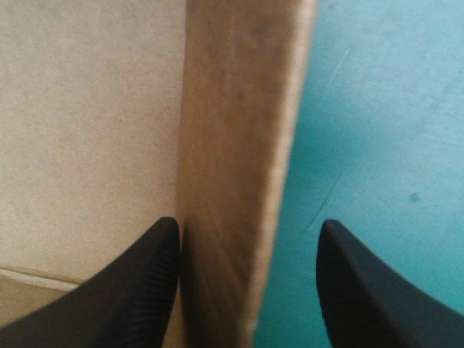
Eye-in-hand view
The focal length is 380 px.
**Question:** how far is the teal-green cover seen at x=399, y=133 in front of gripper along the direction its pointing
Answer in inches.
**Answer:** 1.7 in

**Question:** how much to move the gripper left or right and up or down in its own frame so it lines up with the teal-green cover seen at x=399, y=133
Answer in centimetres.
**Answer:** Right: 6.1 cm and up: 2.3 cm

